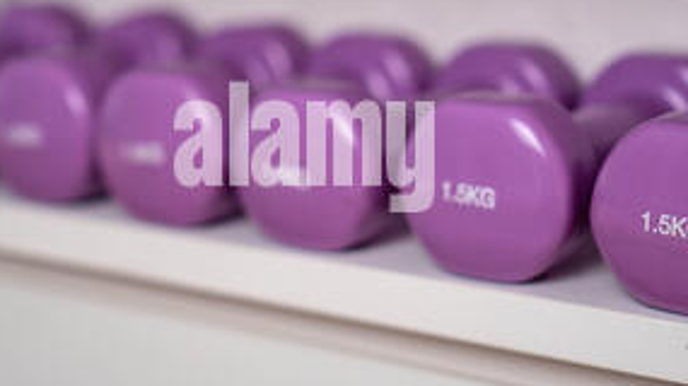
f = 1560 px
Q1. How far is the vinyl coated dumbbell at (346, 138) from the blurred dumbbell in background at (544, 162), in millimetres?
A1. About 85 millimetres.

Q2. How far is the surface at (679, 22) from the surface at (249, 288), in millimetres?
A2. About 256 millimetres.

Q3. How far is the surface at (141, 141) from the surface at (213, 276), in millimetres?
A3. About 70 millimetres.

